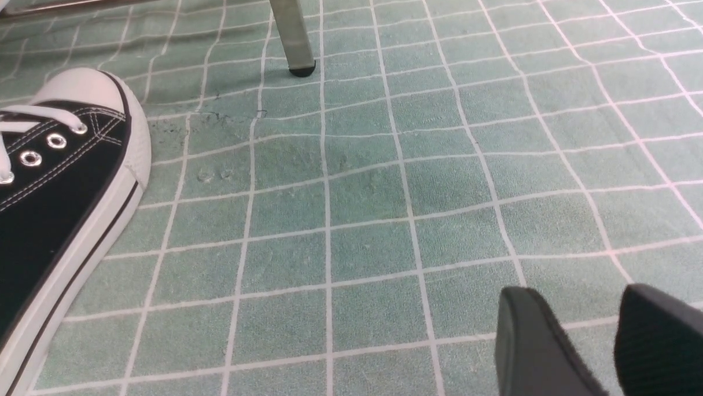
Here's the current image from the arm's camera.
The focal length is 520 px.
What's the straight distance from the spot at [236, 322] over to the spot at [114, 194], in centimetres? Roughly is fine. Write numbers in words.
eleven centimetres
How far apart are the spot at [161, 334] and the spot at [84, 228] in real space, point to point, in centimetres? Roughly is fine. Write numbers in words.
seven centimetres
Camera distance of the spot at [637, 127], in centimetres? Roughly is fine. Write numbers in words.
thirty-one centimetres
The spot at [114, 194] — depth, in centimetres? Roughly is fine. Write numbers in words.
thirty-one centimetres
which is deeper the spot at [666, 261] or the spot at [84, 228]
the spot at [84, 228]
From this vantage point, how far off is the spot at [161, 334], in centimetres? Roughly is fine. Write numbers in words.
twenty-seven centimetres
